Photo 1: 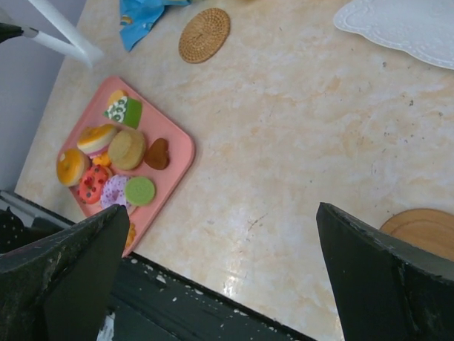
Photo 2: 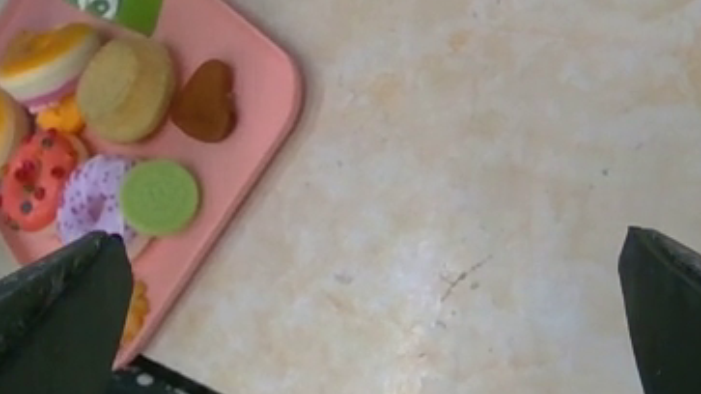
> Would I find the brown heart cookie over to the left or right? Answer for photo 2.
Left
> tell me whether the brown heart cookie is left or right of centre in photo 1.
Left
